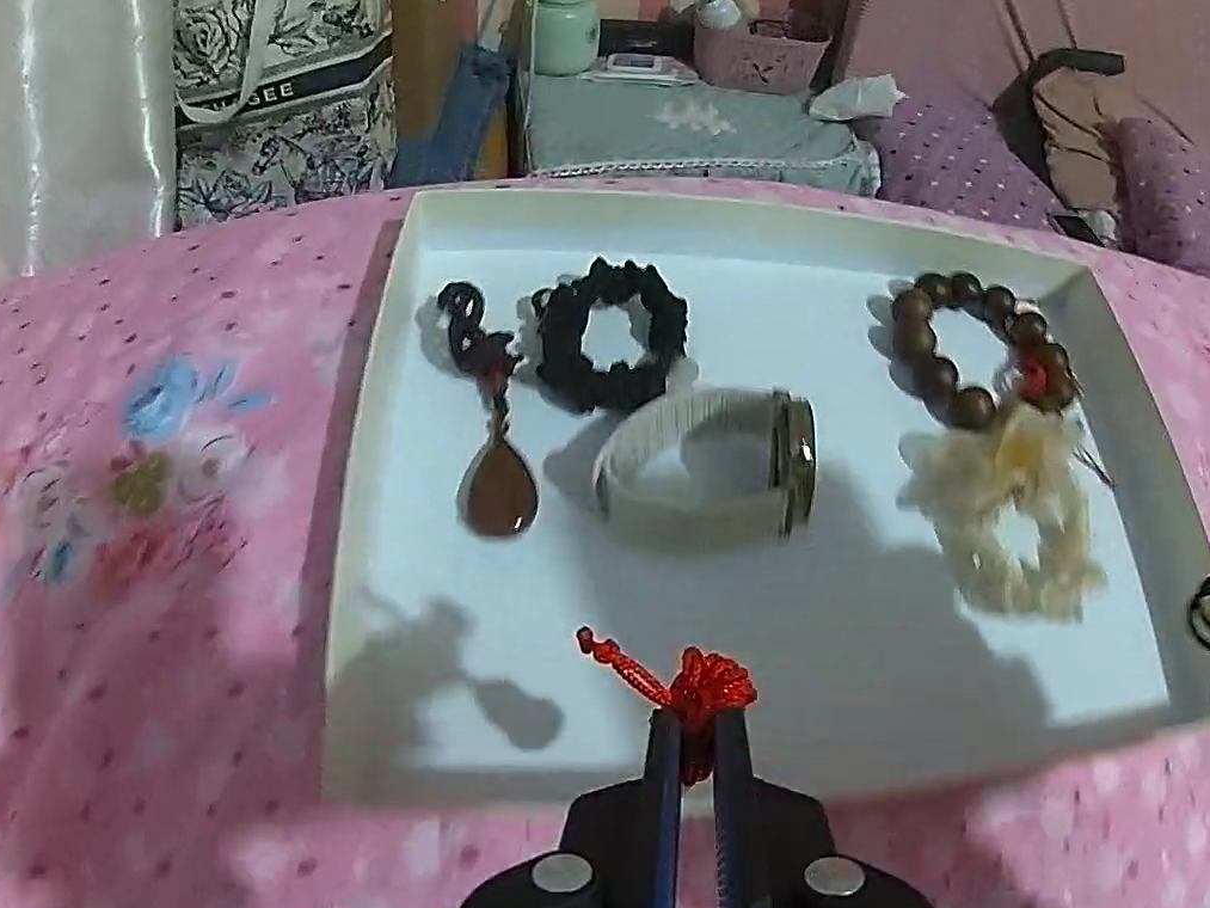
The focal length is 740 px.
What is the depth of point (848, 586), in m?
0.26
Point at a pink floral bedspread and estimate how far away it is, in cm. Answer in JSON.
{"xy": [74, 526], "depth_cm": 19.7}
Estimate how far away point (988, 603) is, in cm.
26.6
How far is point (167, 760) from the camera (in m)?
0.19
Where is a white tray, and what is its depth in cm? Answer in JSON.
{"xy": [466, 693], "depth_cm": 22.0}
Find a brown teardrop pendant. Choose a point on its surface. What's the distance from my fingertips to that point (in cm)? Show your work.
Where the fingertips would meet: pixel (694, 746), depth: about 13.1 cm
Brown teardrop pendant: pixel (499, 494), depth: about 23.9 cm
Ahead = object depth - fingertip depth = 23.9 - 13.1 = 10.8 cm
Right of the fingertips: about -6.5 cm
Down from the fingertips: about -5.5 cm
Distance = sqrt(ahead^2 + right^2 + down^2) = sqrt(10.8^2 + (-6.5)^2 + (-5.5)^2) = 13.8 cm
